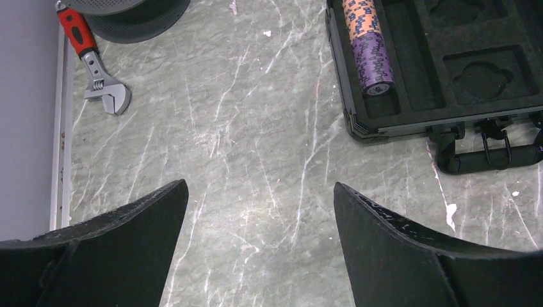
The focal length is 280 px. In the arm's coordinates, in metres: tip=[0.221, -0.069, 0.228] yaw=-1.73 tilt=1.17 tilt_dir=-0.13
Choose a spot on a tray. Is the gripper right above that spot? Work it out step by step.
Tray: pixel (464, 44)
Spot straight below the gripper: (278, 215)
Error right in the picture ≈ 0.231 m
Error up in the picture ≈ 0.202 m
Picture right, in the arm's axes = (cos(yaw), sin(yaw)) = (cos(-1.73), sin(-1.73)) = (-0.159, -0.987)
Picture up, in the arm's axes = (-sin(yaw), cos(yaw)) = (0.987, -0.159)
Move = error right * picture right + error up * picture up = 0.231 * (-0.159, -0.987) + 0.202 * (0.987, -0.159) = (0.163, -0.260) m
New position = tip + move = (0.221, -0.069) + (0.163, -0.260) = (0.384, -0.329) m
Length of the move = sqrt(0.163^2 + (-0.260)^2) = 0.307 m
Lined up (within 0.02 m)? 0.307 >= 0.02, so no
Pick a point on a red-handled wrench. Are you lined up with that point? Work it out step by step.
Red-handled wrench: pixel (106, 89)
Spot straight below the gripper: (278, 215)
Error right in the picture ≈ -0.262 m
Error up in the picture ≈ 0.187 m
Picture right, in the arm's axes = (cos(yaw), sin(yaw)) = (cos(-1.73), sin(-1.73)) = (-0.159, -0.987)
Picture up, in the arm's axes = (-sin(yaw), cos(yaw)) = (0.987, -0.159)
Move = error right * picture right + error up * picture up = -0.262 * (-0.159, -0.987) + 0.187 * (0.987, -0.159) = (0.226, 0.229) m
New position = tip + move = (0.221, -0.069) + (0.226, 0.229) = (0.447, 0.160) m
Length of the move = sqrt(0.226^2 + 0.229^2) = 0.322 m
Lined up (within 0.02 m)? 0.322 >= 0.02, so no
